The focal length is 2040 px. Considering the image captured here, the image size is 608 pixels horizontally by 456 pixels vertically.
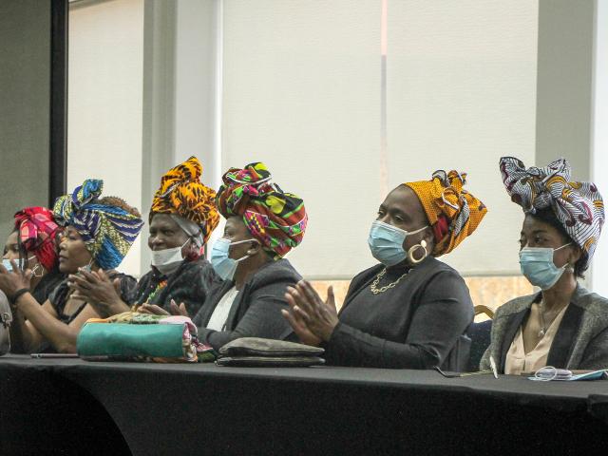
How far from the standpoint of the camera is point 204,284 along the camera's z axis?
26.7 ft

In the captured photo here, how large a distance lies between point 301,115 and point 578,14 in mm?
2825

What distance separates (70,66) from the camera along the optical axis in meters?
13.4

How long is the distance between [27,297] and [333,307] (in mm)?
2569

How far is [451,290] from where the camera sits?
618 cm

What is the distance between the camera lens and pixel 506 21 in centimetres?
915

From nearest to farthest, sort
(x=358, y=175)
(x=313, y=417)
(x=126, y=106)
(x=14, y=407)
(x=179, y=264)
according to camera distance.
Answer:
1. (x=313, y=417)
2. (x=14, y=407)
3. (x=179, y=264)
4. (x=358, y=175)
5. (x=126, y=106)

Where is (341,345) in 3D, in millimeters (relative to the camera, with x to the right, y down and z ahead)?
(107, 334, 5821)

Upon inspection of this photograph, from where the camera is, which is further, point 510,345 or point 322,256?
point 322,256

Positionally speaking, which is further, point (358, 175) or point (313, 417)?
point (358, 175)

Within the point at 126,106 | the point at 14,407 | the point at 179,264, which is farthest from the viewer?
the point at 126,106

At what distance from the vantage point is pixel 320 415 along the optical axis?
14.8 ft

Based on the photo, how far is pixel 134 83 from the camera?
12.4 m

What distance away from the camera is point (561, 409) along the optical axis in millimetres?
3628

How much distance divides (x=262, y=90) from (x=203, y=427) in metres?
6.08

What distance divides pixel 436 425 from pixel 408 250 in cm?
247

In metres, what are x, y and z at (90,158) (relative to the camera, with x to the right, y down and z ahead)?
(-1.36, -0.45, 13.02)

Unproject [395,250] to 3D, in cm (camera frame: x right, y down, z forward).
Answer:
(29, 7, 655)

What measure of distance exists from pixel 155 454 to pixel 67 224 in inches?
160

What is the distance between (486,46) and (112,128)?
396 cm

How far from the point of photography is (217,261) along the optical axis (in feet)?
24.4

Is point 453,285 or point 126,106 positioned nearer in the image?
point 453,285

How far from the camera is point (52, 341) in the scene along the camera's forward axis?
8129mm
